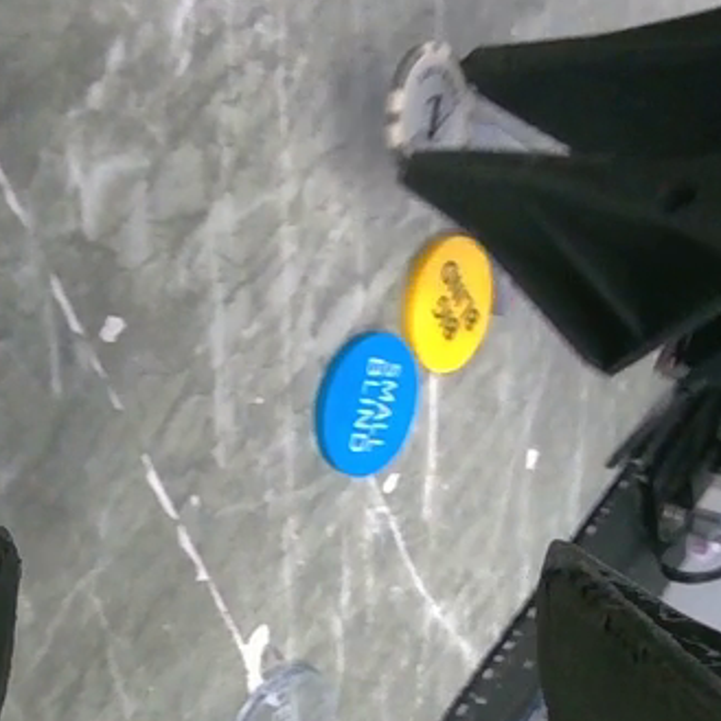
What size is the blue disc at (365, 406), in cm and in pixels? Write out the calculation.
Physical size ~ 5.0 cm
Edge pixels: (349, 475), (384, 332)
Size in the image = sqrt((384 - 349)**2 + (475 - 332)**2) = 147 px
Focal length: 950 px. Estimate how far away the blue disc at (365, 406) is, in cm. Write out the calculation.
Distance = focal length * physical size / size in the image = 950 * 5.0 / 147 = 32.3 cm
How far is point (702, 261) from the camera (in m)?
0.215
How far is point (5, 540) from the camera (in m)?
0.144
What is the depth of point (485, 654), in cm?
44.4
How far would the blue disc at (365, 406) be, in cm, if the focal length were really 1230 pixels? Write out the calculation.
Distance = focal length * physical size / size in the image = 1230 * 5.0 / 147 = 41.8 cm
